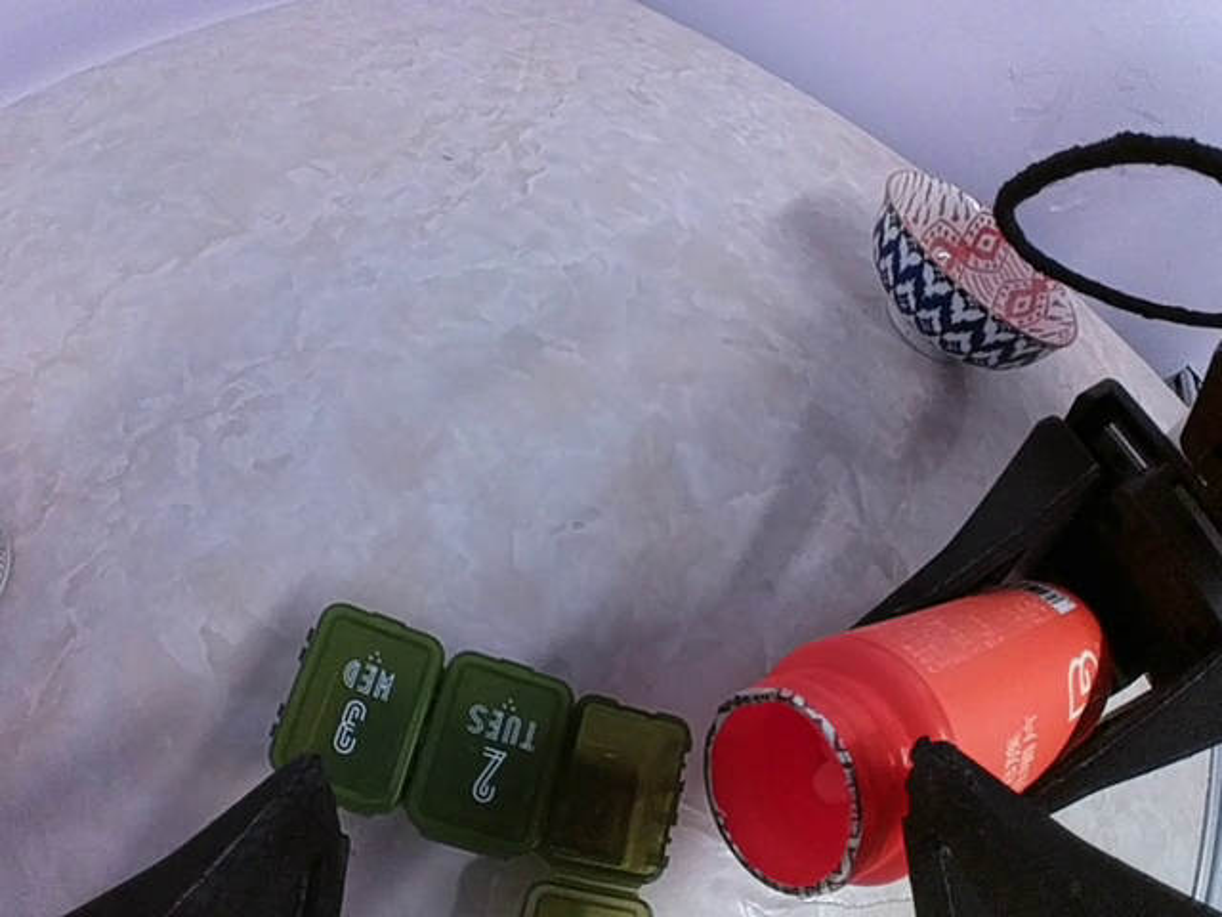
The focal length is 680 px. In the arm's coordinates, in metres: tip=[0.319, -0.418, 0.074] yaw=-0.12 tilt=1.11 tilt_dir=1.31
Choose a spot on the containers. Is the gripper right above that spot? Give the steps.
Containers: at (478, 736)
Going straight down, the gripper lands at: (563, 820)
Offset right in the image ≈ -0.019 m
Offset up in the image ≈ 0.016 m
Image right, in the arm's axes = (cos(yaw), sin(yaw)) = (cos(-0.12), sin(-0.12)) = (0.993, -0.120)
Image up, in the arm's axes = (-sin(yaw), cos(yaw)) = (0.120, 0.993)
Move = offset right * image right + offset up * image up = -0.019 * (0.993, -0.120) + 0.016 * (0.120, 0.993) = (-0.017, 0.018) m
Goal = tip + move = (0.319, -0.418) + (-0.017, 0.018) = (0.302, -0.400) m
Distance to move = sqrt((-0.017)^2 + 0.018^2) = 0.025 m
Lined up (within 0.02 m)? 0.025 >= 0.02, so no
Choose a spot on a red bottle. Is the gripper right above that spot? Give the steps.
Red bottle: at (898, 736)
Going straight down, the gripper lands at: (563, 820)
Offset right in the image ≈ 0.044 m
Offset up in the image ≈ 0.006 m
Image right, in the arm's axes = (cos(yaw), sin(yaw)) = (cos(-0.12), sin(-0.12)) = (0.993, -0.120)
Image up, in the arm's axes = (-sin(yaw), cos(yaw)) = (0.120, 0.993)
Move = offset right * image right + offset up * image up = 0.044 * (0.993, -0.120) + 0.006 * (0.120, 0.993) = (0.044, 0.001) m
Goal = tip + move = (0.319, -0.418) + (0.044, 0.001) = (0.363, -0.417) m
Distance to move = sqrt(0.044^2 + 0.001^2) = 0.044 m
Lined up (within 0.02 m)? 0.044 >= 0.02, so no
